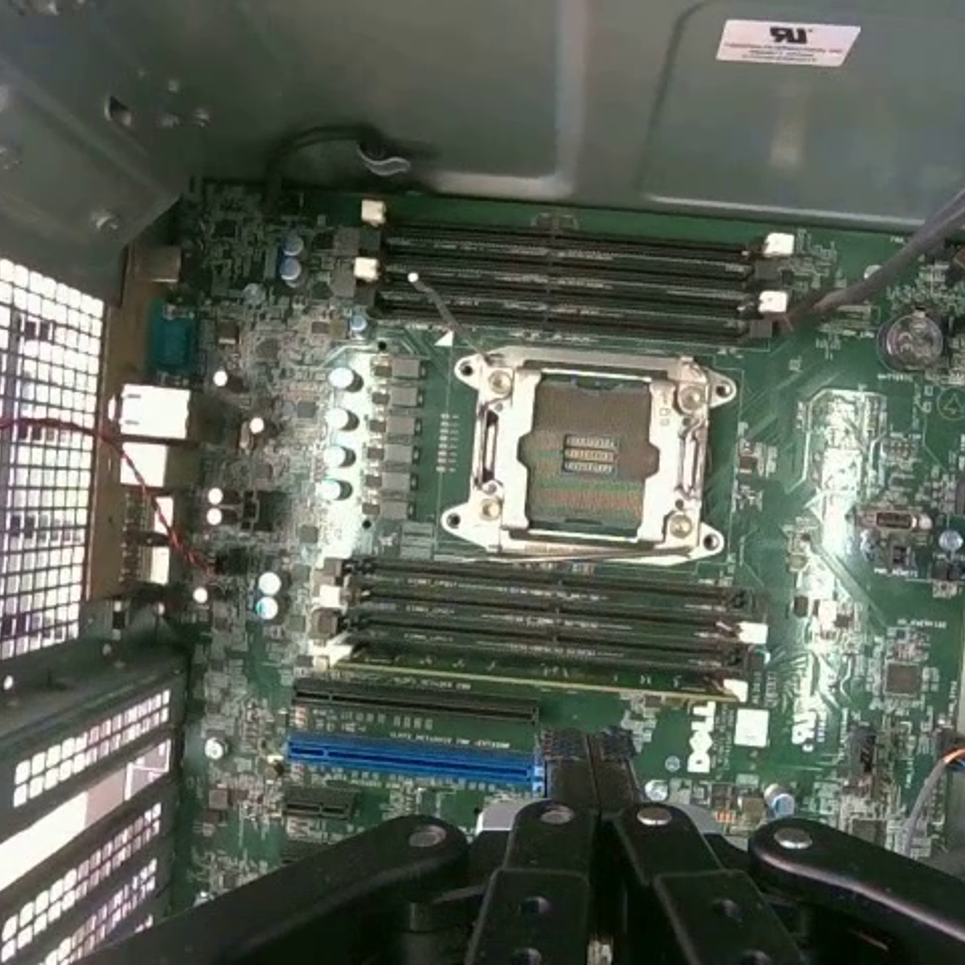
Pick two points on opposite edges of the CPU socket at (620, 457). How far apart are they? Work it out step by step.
Actual size ≈ 8.5 cm
Endpoints: (472, 447), (705, 464)
Size in pixels = √((705 − 472)² + (464 − 447)²) = 234 px
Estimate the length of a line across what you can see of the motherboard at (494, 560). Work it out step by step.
Actual size ≈ 28.7 cm
Endpoints: (193, 544), (964, 586)
Size in pixels = √((964 − 193)² + (586 − 544)²) = 772 px
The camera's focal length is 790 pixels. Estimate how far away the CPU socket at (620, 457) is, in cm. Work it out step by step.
Distance = focal length × actual size ÷ size in pixels = 790 × 8.5 ÷ 234 = 28.7 cm
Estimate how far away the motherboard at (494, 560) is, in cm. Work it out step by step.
Distance = focal length × actual size ÷ size in pixels = 790 × 28.7 ÷ 772 = 29.4 cm
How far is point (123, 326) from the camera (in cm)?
27.0
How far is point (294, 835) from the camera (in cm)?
29.6
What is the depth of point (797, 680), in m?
0.29
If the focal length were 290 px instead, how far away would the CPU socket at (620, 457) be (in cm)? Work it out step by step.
Distance = focal length × actual size ÷ size in pixels = 290 × 8.5 ÷ 234 = 10.5 cm
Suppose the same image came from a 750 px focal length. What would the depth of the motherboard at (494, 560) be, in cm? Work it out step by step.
Distance = focal length × actual size ÷ size in pixels = 750 × 28.7 ÷ 772 = 27.9 cm
